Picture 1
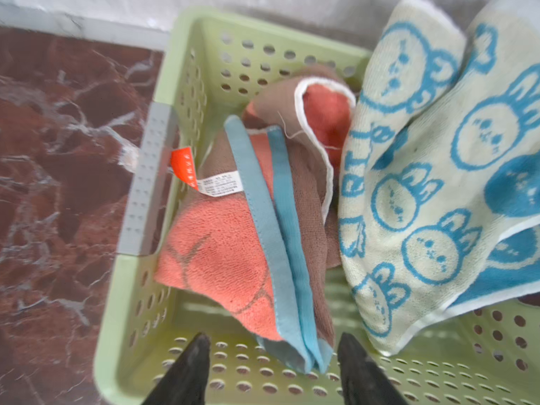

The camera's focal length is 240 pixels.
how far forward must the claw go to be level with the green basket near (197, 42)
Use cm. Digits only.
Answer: 12
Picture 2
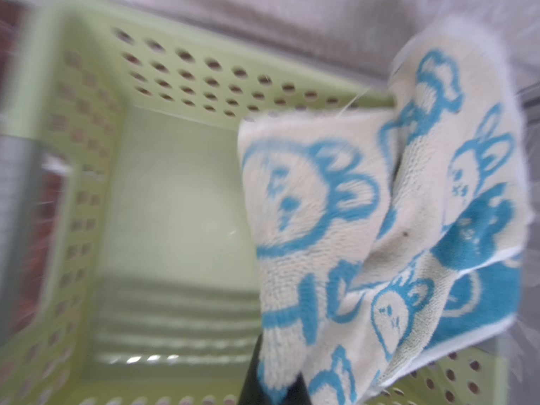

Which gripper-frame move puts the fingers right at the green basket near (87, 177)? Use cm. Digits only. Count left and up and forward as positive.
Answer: (+11, +4, +8)
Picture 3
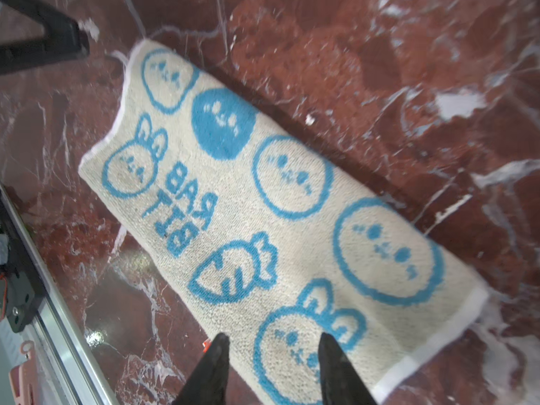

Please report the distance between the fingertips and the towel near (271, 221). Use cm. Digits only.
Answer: 7
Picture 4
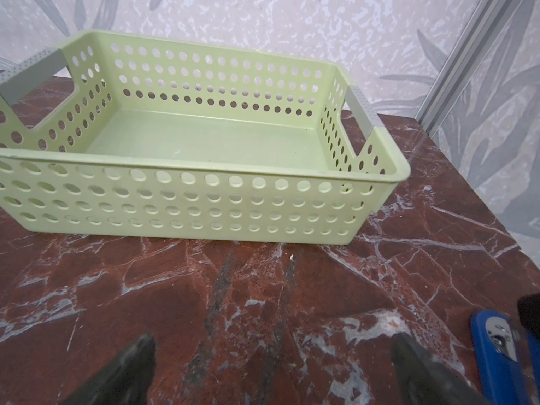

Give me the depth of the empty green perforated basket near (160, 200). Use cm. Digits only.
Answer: 16
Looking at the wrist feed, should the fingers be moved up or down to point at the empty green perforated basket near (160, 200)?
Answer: up
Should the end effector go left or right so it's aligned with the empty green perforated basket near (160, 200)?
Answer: left
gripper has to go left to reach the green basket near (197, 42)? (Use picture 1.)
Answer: Yep.
